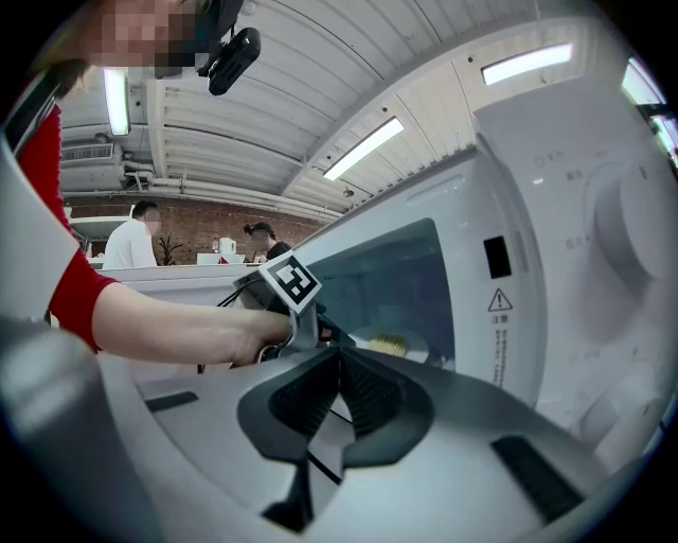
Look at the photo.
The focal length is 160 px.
(1) How far off is point <462, 304> from whoever took this picture? I need it in centimeters. Leave out the unit.
Solution: 7.8
(2) Which lies at the greater depth: point <342, 227> or point <405, 202>?
Solution: point <342, 227>
(3) How far from the camera would you say point <212, 152> is? I need it in centimeters. Leave out the unit.
Solution: 139.0
(4) Compute the depth of point <360, 295> in camera coordinates. I need it in centimeters. Leave out the unit.
Solution: 41.1
